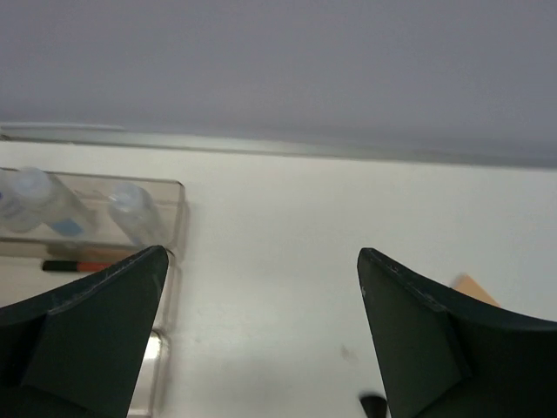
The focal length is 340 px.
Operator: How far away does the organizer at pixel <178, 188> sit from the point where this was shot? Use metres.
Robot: 0.432 metres
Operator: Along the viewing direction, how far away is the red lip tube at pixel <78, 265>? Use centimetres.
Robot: 37.4 centimetres
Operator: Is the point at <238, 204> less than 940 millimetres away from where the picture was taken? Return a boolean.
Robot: True
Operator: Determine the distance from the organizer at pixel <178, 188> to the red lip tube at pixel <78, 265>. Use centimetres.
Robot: 14.3 centimetres
